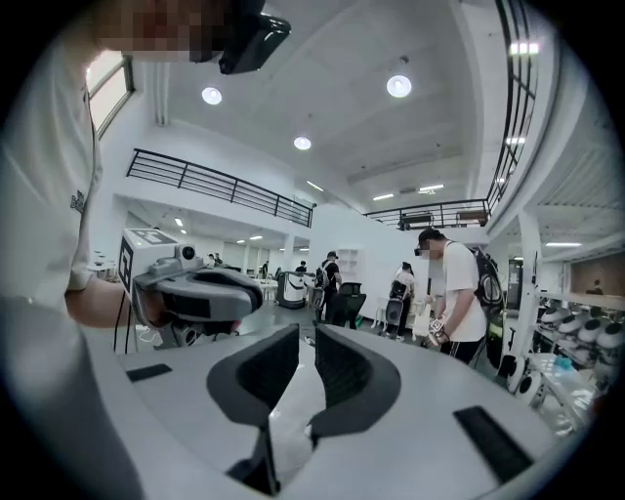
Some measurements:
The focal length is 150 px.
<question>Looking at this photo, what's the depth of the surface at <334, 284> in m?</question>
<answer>~2.88 meters</answer>
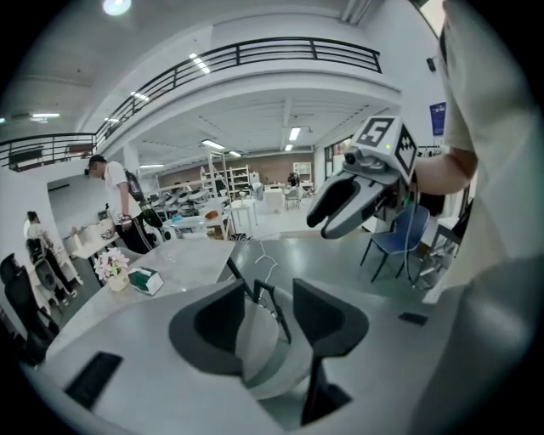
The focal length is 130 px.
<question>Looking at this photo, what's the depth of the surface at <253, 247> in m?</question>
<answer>~2.03 meters</answer>
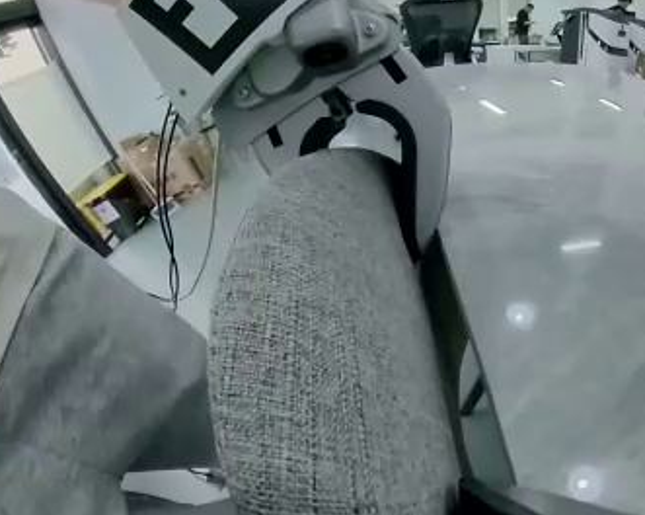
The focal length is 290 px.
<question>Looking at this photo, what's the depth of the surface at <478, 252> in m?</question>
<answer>~0.15 meters</answer>
